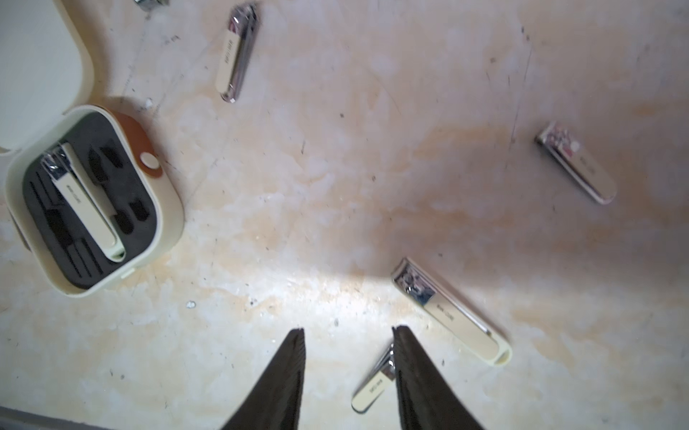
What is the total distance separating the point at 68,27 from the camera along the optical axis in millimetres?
183

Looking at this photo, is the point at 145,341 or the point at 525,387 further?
the point at 145,341

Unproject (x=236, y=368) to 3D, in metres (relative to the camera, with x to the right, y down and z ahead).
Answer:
(-0.080, 0.109, 0.181)

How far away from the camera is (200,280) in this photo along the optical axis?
18.1 centimetres

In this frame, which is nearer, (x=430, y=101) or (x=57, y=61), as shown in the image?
(x=430, y=101)

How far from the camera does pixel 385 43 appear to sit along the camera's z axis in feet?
0.520

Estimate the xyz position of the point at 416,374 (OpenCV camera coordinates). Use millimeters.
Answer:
(22, 46, 74)

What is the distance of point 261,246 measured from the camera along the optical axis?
17.4 cm

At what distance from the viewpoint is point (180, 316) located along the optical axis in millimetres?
185

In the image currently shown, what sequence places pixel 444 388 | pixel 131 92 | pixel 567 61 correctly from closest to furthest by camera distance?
pixel 444 388, pixel 567 61, pixel 131 92

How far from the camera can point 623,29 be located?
0.142m

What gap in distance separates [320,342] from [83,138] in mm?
216

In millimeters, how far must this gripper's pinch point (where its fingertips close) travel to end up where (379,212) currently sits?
89

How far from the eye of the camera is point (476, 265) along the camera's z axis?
15.8 centimetres

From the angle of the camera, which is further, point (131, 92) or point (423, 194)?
point (131, 92)

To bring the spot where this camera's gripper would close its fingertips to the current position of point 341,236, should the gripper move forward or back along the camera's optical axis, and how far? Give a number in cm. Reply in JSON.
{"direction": "forward", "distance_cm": 7.2}

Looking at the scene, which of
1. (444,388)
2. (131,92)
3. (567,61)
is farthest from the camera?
(131,92)

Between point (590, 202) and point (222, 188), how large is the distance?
0.795ft

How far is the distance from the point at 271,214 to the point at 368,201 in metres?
0.069

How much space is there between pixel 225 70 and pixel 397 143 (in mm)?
127

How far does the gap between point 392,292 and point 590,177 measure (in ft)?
0.452

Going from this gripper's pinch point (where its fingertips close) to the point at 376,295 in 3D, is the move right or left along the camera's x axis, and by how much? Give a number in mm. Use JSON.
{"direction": "right", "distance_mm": 22}

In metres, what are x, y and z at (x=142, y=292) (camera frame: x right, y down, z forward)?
(-0.156, 0.058, 0.188)

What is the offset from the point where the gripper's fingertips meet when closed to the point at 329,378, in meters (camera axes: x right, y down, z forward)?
(-0.010, 0.060, 0.077)

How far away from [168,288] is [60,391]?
0.439ft

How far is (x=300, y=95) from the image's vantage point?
16.7cm

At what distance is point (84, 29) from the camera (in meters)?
0.184
